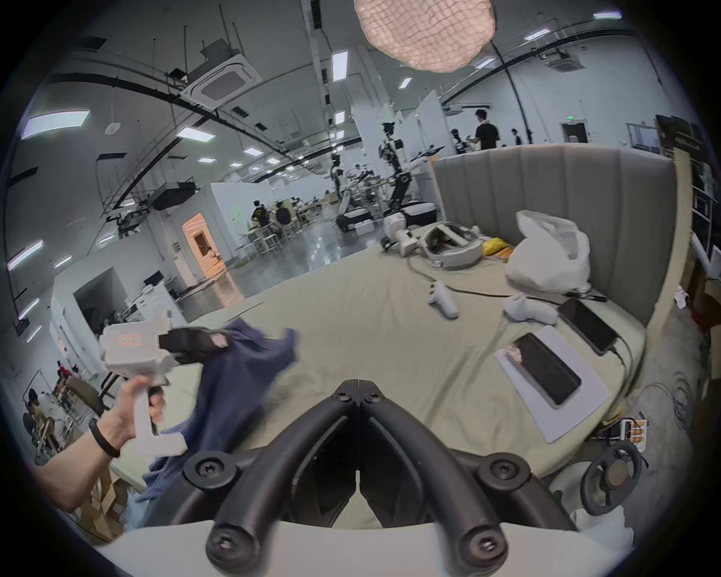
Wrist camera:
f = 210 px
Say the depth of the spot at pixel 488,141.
2.8 m
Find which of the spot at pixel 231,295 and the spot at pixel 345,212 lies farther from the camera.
the spot at pixel 345,212
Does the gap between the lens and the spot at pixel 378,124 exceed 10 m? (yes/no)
no
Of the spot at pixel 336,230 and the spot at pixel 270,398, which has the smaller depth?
the spot at pixel 270,398
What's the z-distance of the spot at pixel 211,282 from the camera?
5.4 m
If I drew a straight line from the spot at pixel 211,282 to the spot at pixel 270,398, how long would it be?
6.5 m
